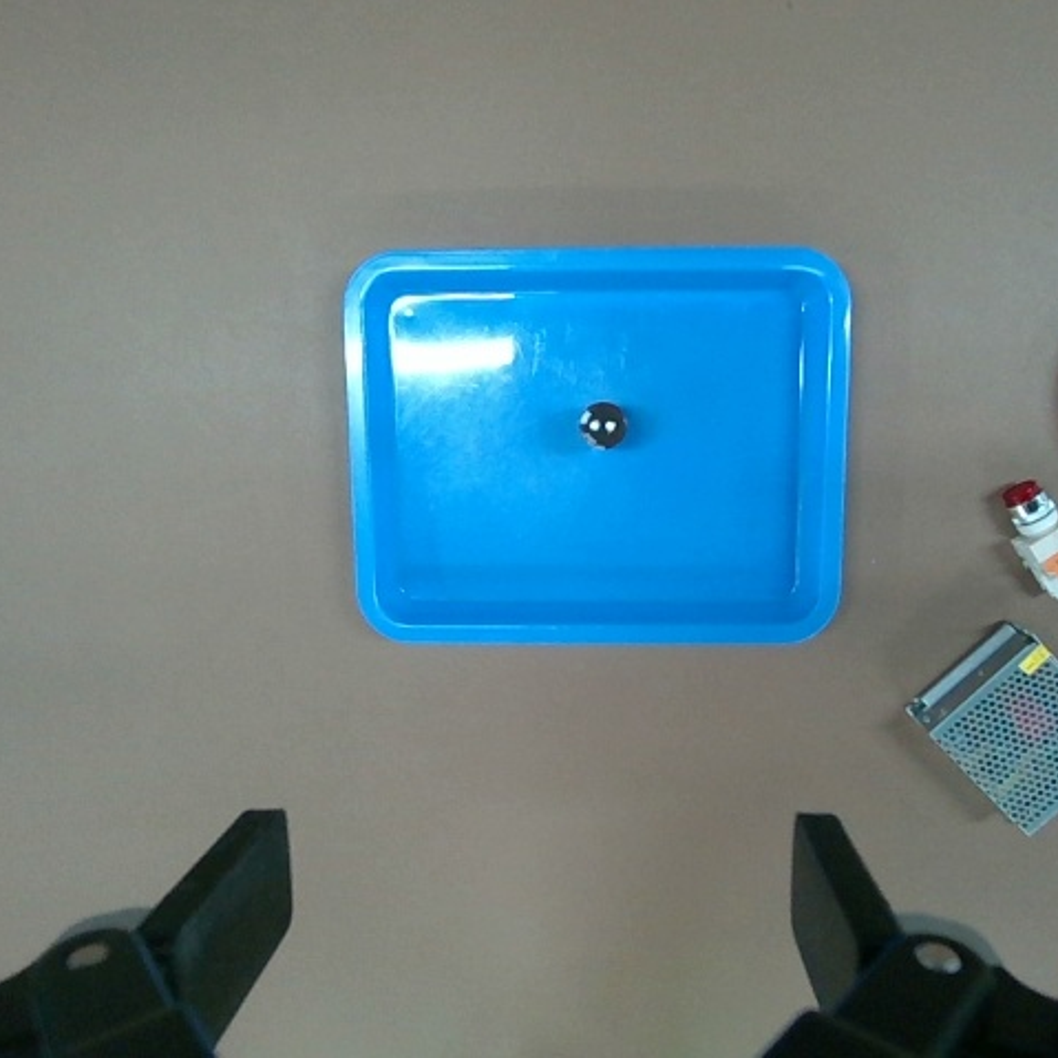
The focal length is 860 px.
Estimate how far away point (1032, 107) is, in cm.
56.5
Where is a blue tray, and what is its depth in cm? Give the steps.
Location: (506, 529)
Edge pixels: (350, 445), (844, 445)
Size in pixels = 844 − 350 = 494 px
Physical size ≈ 33.5 cm
Distance = focal length × physical size / size in pixels = 860 × 33.5 / 494 = 58.3 cm
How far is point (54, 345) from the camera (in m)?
0.597
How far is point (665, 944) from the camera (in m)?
0.664
